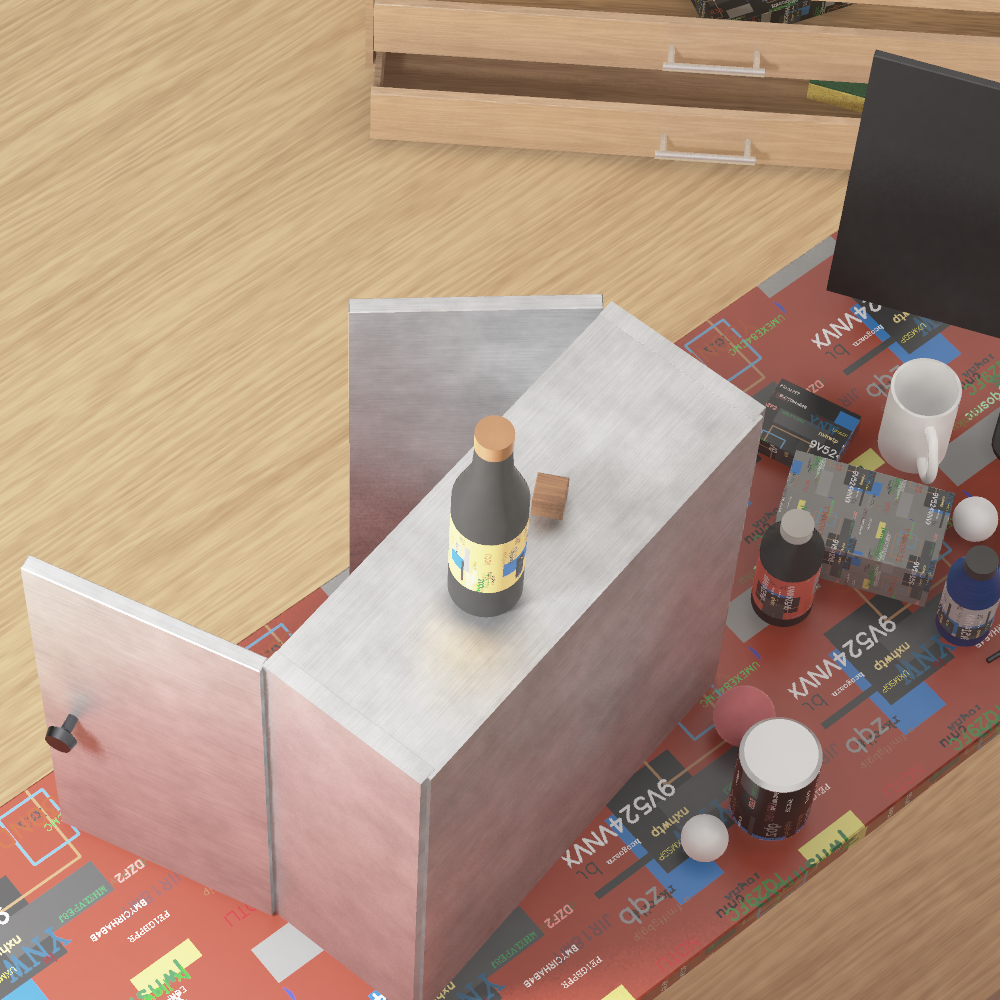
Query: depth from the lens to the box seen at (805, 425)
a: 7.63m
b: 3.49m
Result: b
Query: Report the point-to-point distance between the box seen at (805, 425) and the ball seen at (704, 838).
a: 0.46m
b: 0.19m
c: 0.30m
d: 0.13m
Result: a
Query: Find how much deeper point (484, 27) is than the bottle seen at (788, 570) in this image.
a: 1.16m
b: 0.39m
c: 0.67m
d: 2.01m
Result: a
